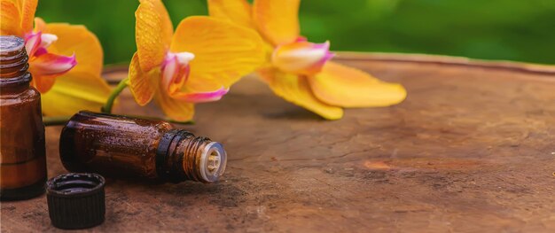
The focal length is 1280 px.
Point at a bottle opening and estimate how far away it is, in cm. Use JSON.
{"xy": [213, 162], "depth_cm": 42.8}
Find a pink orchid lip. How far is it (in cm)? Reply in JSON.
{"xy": [302, 57], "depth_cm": 50.1}
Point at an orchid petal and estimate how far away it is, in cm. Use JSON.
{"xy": [354, 88], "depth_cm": 53.4}
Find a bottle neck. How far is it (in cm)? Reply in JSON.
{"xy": [189, 158], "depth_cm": 42.0}
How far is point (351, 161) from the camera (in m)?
0.457
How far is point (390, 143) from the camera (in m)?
0.477
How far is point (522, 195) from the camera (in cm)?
42.2
